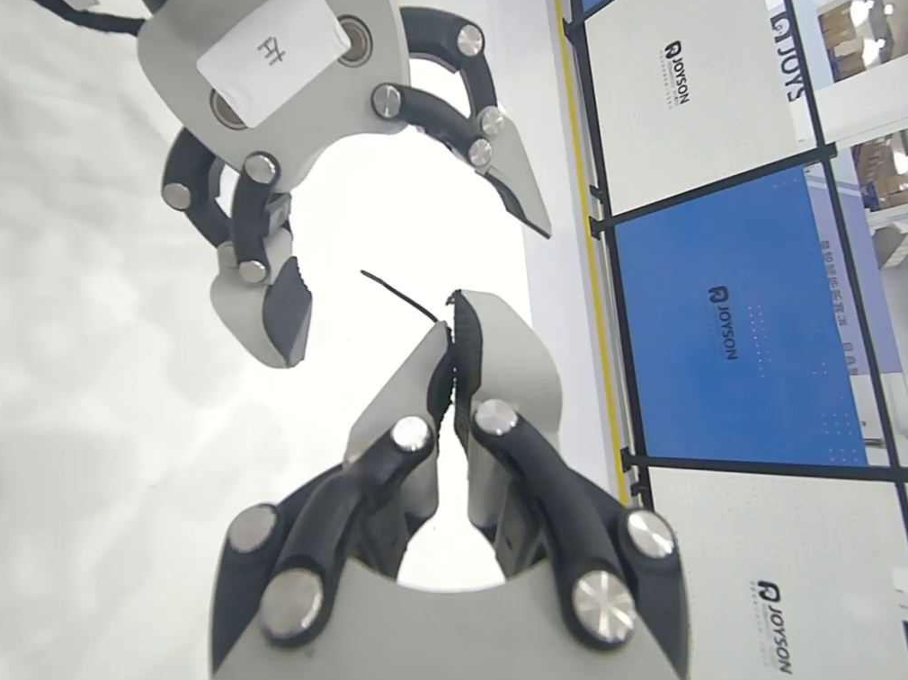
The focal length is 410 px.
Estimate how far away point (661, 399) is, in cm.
220.1
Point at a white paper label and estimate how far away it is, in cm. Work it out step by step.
Location: (293, 37)
Opposite edges: (222, 96), (329, 7)
Size in the image = sqrt((329 - 222)^2 + (96 - 7)^2) = 139 px
Physical size: about 3.8 cm
Distance from the camera = focal length * physical size / size in the image = 410 * 3.8 / 139 = 11.2 cm
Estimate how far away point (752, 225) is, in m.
1.981
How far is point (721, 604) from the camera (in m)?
1.937
